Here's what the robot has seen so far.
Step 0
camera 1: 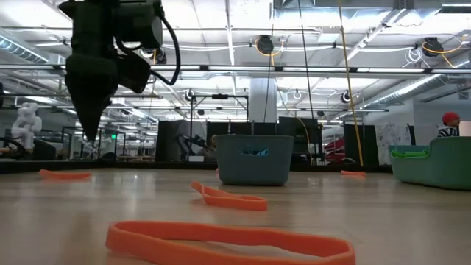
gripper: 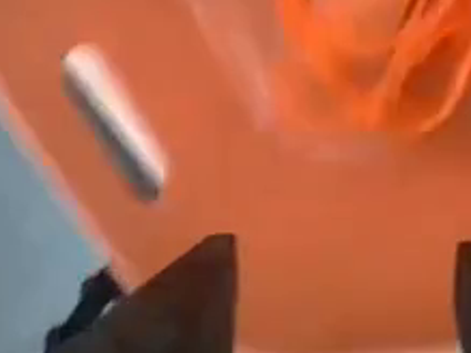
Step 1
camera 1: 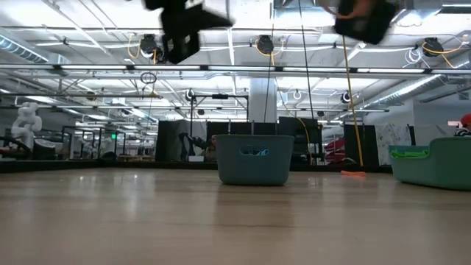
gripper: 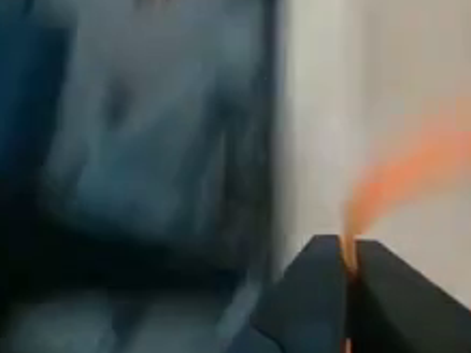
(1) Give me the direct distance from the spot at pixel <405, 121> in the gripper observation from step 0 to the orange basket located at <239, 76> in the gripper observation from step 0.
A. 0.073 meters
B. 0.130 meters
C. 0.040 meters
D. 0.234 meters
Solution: C
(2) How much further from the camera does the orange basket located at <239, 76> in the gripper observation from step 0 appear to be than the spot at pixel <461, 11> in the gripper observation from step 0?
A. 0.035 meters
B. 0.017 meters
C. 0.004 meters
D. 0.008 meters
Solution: A
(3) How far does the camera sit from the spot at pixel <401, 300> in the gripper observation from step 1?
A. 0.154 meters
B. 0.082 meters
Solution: B
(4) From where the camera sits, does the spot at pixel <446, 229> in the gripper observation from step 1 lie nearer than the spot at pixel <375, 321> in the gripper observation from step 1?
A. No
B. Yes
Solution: A
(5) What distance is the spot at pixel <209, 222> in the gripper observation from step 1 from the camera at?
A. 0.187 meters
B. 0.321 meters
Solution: B
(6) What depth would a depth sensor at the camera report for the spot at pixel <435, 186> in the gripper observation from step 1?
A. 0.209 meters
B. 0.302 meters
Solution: B
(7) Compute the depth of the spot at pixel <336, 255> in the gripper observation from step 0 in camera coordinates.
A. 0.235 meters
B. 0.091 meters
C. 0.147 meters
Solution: C
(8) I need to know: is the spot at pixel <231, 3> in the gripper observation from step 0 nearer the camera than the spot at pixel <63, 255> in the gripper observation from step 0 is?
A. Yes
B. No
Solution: A
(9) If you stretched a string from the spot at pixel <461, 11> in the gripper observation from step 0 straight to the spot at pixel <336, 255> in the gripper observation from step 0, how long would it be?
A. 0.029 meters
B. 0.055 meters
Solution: B
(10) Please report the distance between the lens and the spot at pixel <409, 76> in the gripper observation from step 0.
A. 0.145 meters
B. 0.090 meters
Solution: A
